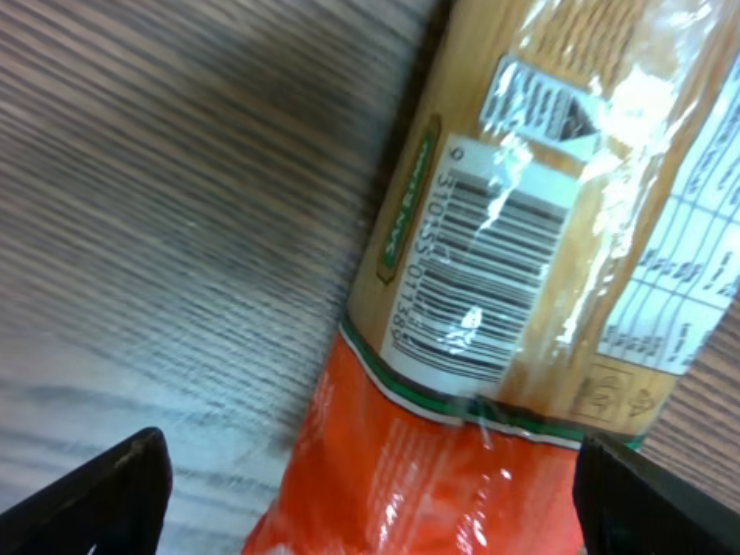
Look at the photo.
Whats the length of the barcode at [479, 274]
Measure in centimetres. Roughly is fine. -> 4 centimetres
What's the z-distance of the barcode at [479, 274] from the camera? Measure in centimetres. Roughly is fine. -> 10 centimetres
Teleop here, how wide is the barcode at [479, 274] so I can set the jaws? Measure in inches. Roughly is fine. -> 1 inch
